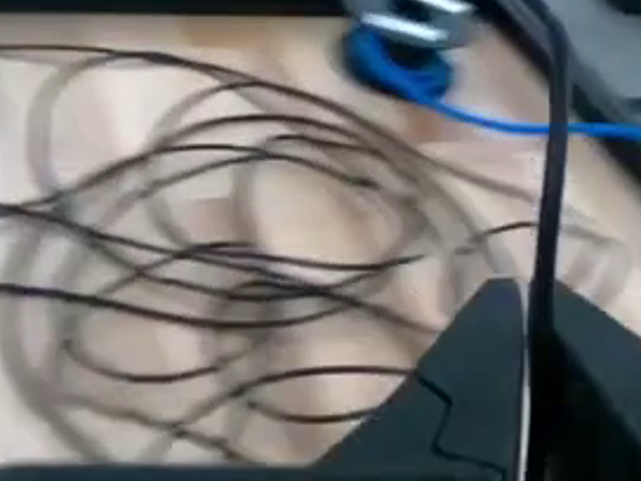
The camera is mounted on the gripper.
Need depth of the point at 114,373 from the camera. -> 9.6 inches.
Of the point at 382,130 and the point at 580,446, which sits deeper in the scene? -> The point at 382,130.
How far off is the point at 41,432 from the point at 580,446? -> 7.2 inches.
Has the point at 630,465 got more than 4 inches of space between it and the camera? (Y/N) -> N.
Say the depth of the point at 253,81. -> 14.3 inches.
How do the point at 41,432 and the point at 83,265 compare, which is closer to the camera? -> The point at 41,432.
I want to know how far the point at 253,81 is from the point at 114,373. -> 6.6 inches.
